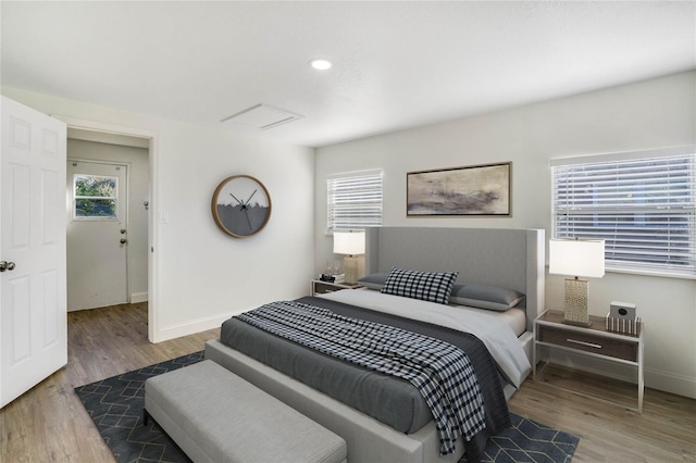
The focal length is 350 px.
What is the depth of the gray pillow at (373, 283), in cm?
390.2
